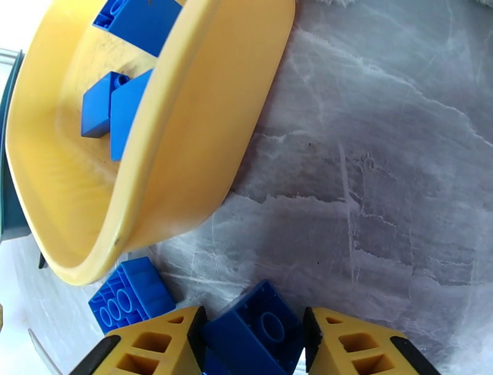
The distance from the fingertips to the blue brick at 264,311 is six millimetres.
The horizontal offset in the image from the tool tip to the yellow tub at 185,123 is seventeen millimetres left.
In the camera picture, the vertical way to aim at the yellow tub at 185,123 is up.
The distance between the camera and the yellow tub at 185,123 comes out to fifty-five millimetres.
